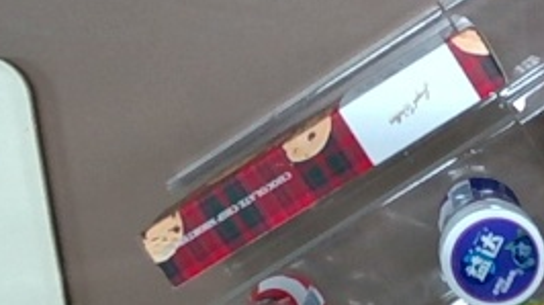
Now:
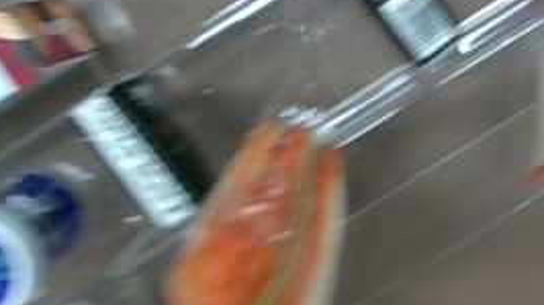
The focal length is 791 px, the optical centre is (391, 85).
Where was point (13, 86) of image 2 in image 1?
[476, 98]
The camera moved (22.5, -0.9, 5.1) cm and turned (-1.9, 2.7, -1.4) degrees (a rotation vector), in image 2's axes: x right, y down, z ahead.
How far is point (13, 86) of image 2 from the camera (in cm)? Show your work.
Same point in image 1: (476, 98)
Lens distortion: small
Corrected for the turn = (476, 98) rotated by (1.9, -2.7, 1.4) degrees = (438, 73)
Parallax in x = 438 - 13 = 425 px
Pixels from centre = 438 - 391 = 47 px
Depth = (focal length · move right - pixels from centre · move ahead) / parallax = (791 · 22.5 - 47 · 5.1) / 425 = (17797.5 - 239.7) / 425 = 17557.8 / 425 = 41.3 cm
